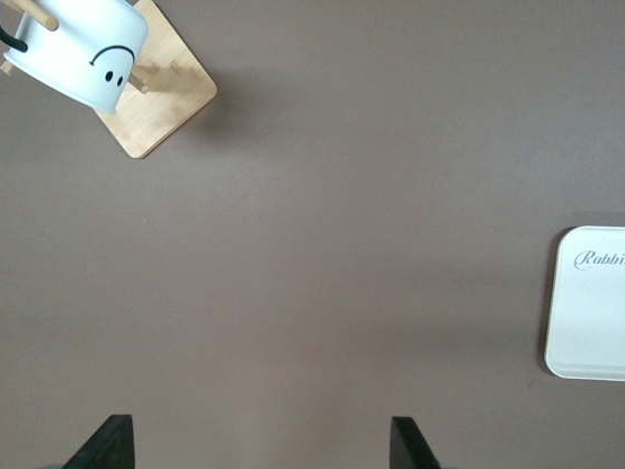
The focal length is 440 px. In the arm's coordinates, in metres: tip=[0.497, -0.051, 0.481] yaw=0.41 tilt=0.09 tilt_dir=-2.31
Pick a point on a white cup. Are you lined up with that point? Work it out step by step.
White cup: at (85, 59)
Where the gripper would land: (308, 276)
Error right in the image ≈ -0.171 m
Error up in the image ≈ 0.217 m
Image right, in the arm's axes = (cos(yaw), sin(yaw)) = (cos(0.41), sin(0.41)) = (0.917, 0.399)
Image up, in the arm's axes = (-sin(yaw), cos(yaw)) = (-0.399, 0.917)
Move = error right × image right + error up × image up = -0.171 × (0.917, 0.399) + 0.217 × (-0.399, 0.917) = (-0.243, 0.131) m
Goal = tip + move = (0.497, -0.051) + (-0.243, 0.131) = (0.254, 0.080) m
Distance to move = √((-0.243)² + 0.131²) = 0.276 m
Lined up (within 0.02 m)? 0.276 ≥ 0.02, so no
